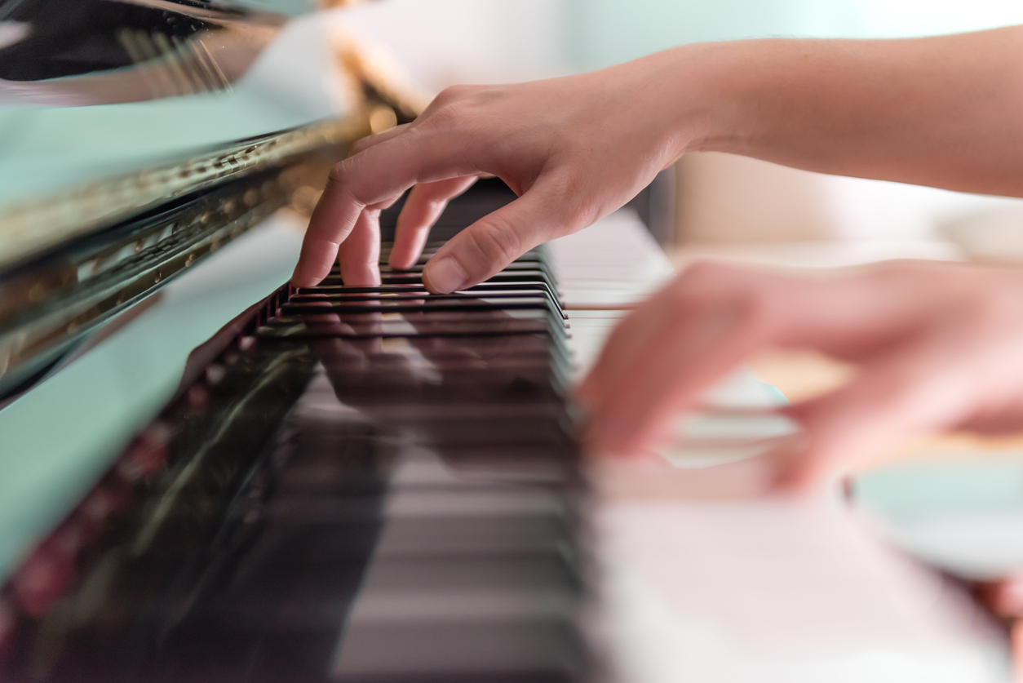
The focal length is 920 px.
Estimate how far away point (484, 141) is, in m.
0.351
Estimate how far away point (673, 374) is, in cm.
17.2
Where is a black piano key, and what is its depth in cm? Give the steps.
Position in the image: (422, 296)
Edge pixels: (288, 300), (554, 298)
Apparent span = sqrt((554 - 288)**2 + (300 - 298)**2) = 266 px
Actual span ~ 9.3 cm
Distance from the camera = focal length * actual span / apparent span = 920 * 9.3 / 266 = 32.2 cm
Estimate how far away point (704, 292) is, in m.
0.172
